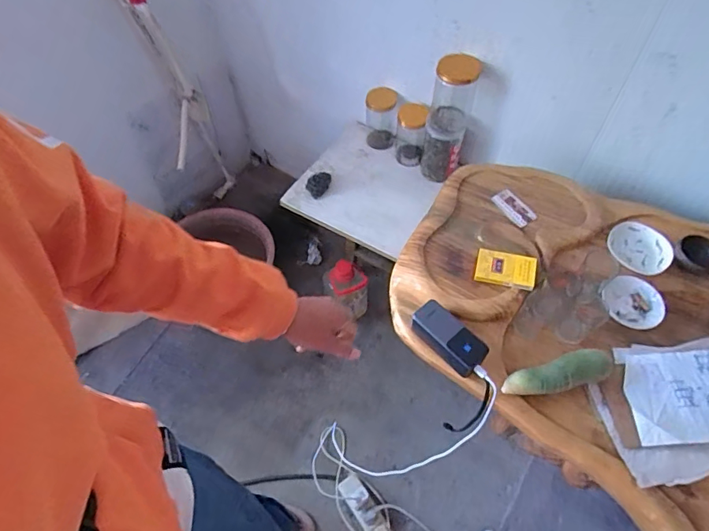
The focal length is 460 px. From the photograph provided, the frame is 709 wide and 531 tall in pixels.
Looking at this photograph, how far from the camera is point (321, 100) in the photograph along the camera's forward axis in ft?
4.63

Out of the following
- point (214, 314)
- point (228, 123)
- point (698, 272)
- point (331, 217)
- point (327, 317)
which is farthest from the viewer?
point (228, 123)

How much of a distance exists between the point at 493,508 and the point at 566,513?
191 millimetres

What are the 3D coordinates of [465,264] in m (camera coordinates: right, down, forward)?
(0.206, -0.001, 0.846)

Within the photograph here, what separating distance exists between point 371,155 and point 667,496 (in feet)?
3.34

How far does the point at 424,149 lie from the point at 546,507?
3.313ft

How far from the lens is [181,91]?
53.93 inches

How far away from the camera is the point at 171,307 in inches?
18.55

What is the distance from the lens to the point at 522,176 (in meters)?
0.96

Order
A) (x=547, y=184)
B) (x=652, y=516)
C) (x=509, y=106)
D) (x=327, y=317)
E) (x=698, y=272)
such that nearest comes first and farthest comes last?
1. (x=327, y=317)
2. (x=652, y=516)
3. (x=698, y=272)
4. (x=547, y=184)
5. (x=509, y=106)

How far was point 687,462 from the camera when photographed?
0.67 m

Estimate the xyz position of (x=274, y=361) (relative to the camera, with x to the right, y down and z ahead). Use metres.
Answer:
(-0.256, 0.310, 1.487)

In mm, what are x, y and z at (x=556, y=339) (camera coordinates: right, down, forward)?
(352, 128, 787)

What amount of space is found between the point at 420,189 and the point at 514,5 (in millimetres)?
477

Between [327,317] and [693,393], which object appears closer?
[327,317]

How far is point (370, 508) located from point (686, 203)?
1.04 meters

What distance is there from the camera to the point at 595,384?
0.76 metres

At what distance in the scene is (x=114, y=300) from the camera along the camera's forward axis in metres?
0.44

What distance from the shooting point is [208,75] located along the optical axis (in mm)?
1537

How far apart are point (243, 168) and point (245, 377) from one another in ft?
2.88

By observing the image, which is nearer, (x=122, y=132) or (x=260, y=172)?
(x=122, y=132)

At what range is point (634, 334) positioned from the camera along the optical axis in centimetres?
79.0
